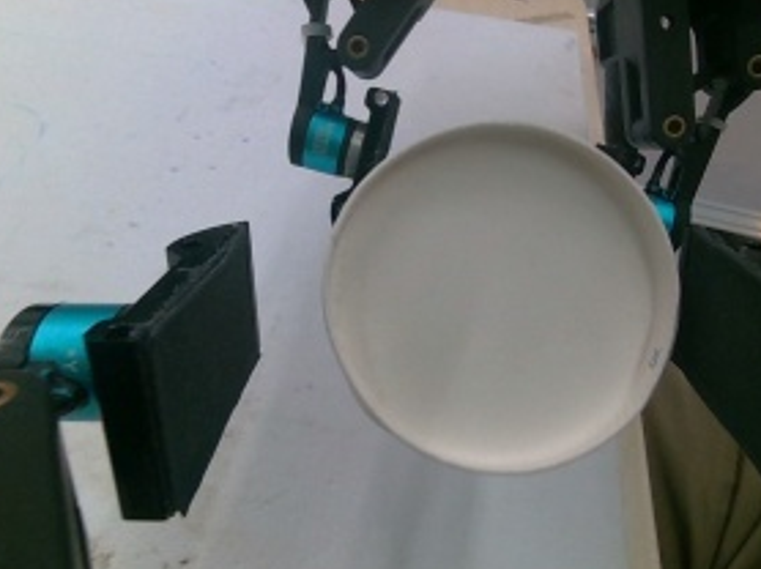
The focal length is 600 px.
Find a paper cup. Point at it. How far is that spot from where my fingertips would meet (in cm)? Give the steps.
Where the fingertips would meet: at (461, 293), depth ~ 11.4 cm
Paper cup: at (502, 291), depth ~ 8.5 cm
Ahead = object depth - fingertip depth = 8.5 - 11.4 = -2.9 cm
Right of the fingertips ~ 0.3 cm
Down from the fingertips ~ -0.2 cm
Distance = sqrt(ahead**2 + right**2 + down**2) = sqrt((-2.9)**2 + 0.3**2 + (-0.2)**2) = 2.9 cm
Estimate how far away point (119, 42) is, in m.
0.390
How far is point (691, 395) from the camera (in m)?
0.335
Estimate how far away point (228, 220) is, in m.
0.290
